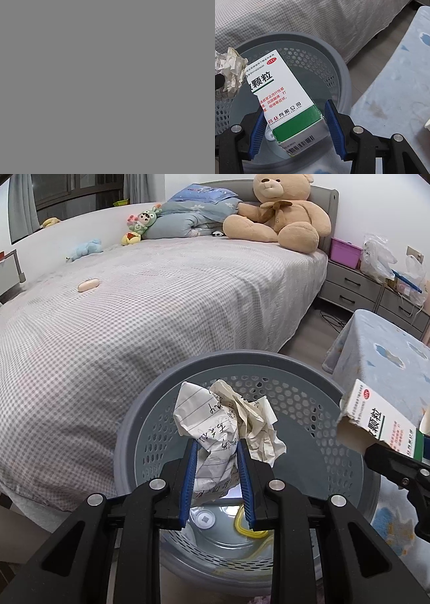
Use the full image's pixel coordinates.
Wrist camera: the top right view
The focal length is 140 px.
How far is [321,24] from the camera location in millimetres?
425

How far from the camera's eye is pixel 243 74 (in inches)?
6.09

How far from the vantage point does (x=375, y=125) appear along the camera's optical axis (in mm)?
172

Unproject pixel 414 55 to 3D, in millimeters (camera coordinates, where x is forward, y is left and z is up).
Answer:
(230, -184, 52)

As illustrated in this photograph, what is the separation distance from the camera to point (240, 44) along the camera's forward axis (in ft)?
0.83

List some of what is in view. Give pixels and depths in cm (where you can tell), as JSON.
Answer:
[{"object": "blue-patterned table", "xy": [423, 60]}, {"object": "paper", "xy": [229, 72], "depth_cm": 15.1}]

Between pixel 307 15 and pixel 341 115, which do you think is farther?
pixel 307 15

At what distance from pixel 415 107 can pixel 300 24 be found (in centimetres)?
34.3

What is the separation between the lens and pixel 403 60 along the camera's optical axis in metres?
0.23

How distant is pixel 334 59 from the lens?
0.702 ft

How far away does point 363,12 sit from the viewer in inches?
20.68

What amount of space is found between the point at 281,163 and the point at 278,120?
74 millimetres

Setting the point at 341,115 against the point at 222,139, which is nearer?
the point at 222,139

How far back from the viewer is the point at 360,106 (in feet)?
0.62

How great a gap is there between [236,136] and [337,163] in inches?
4.93

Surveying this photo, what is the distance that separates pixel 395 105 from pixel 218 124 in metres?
0.30

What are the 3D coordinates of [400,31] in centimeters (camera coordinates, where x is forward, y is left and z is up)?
(92.0, -62.8, 40.0)

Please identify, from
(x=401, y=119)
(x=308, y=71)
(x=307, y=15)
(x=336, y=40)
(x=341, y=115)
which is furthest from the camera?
(x=336, y=40)
